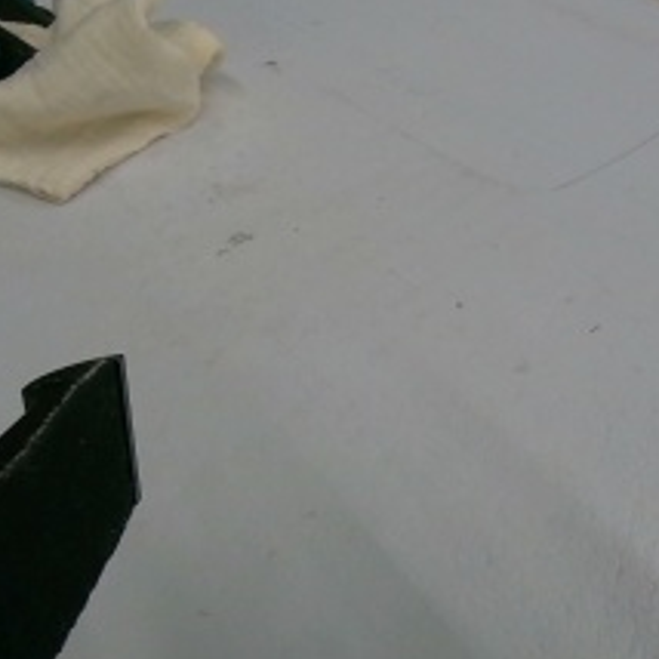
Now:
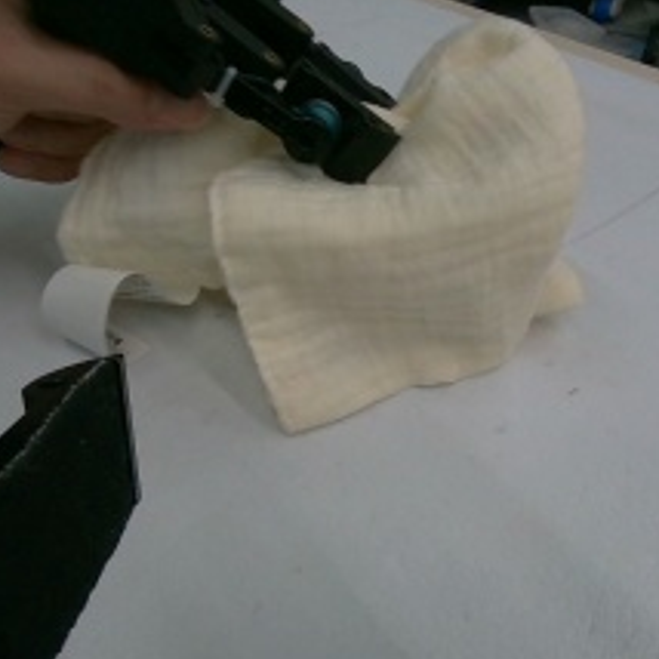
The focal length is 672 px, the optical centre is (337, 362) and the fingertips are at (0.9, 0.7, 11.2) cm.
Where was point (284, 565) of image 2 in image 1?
[297, 508]
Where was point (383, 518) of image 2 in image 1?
[399, 459]
